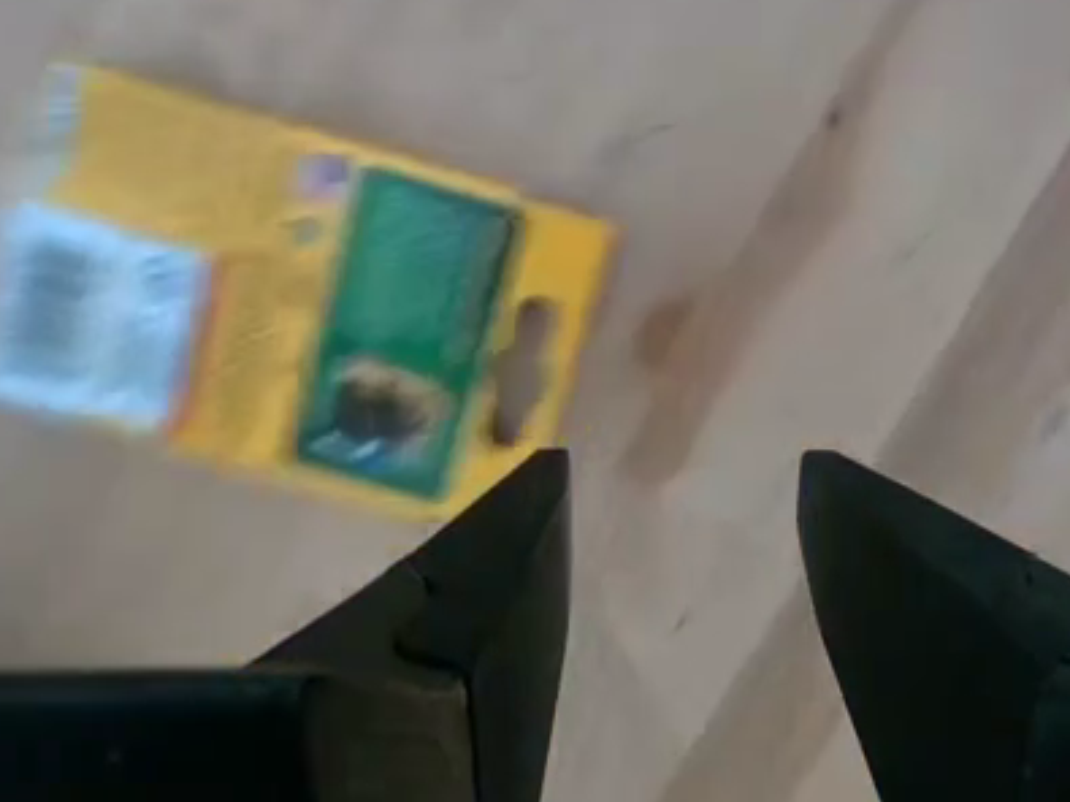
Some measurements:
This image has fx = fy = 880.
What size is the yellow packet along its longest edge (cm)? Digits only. 11.6
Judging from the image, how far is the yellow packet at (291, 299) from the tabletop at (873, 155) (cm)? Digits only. 12.1
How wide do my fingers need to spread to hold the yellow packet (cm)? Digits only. 7.0
